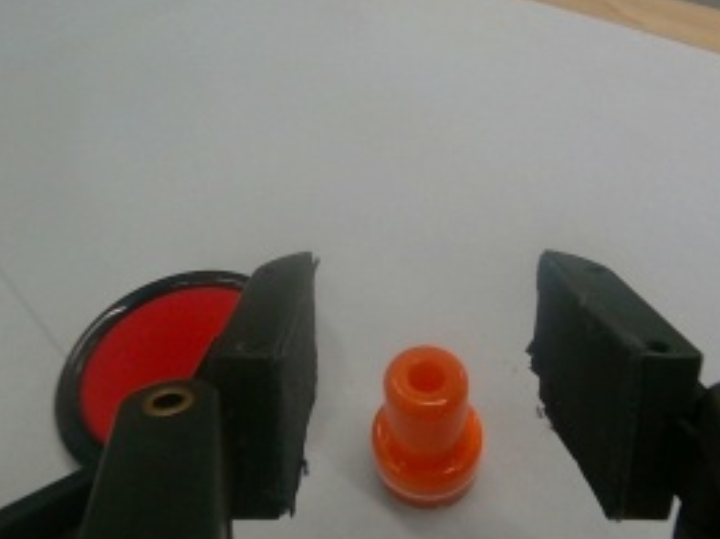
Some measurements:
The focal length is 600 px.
Question: Please give distance of the small orange stamp @ (425, 425) from the surface at (576, 214). Round it.
Answer: The actual distance between the small orange stamp @ (425, 425) and the surface at (576, 214) is close to 12 centimetres.

Question: Is distance camera to the surface at (576, 214) smaller than 40 centimetres? Return a boolean.
Answer: true

Question: What's the distance from my viewpoint to the small orange stamp @ (425, 425)? Round it.
Answer: The estimated depth of the small orange stamp @ (425, 425) from the camera is 12 centimetres.

Question: The surface at (64, 151) and the surface at (494, 187): which one is nearer to the camera?
Answer: Looking at the surface at (64, 151) and the surface at (494, 187), what sits nearer the lens is the surface at (494, 187).

Question: I want the one farther from the camera, the surface at (36, 392) or the surface at (127, 463).
Answer: Of the surface at (36, 392) and the surface at (127, 463), the more remote from the camera is the surface at (36, 392).

Question: What distance is the surface at (105, 127) from the camera at? Round it.
Answer: From where the picture was taken, the surface at (105, 127) is about 27 centimetres away.

Question: what depth is the surface at (313, 217) at
Round it.
Answer: The camera sees the surface at (313, 217) at a depth of 22 centimetres.

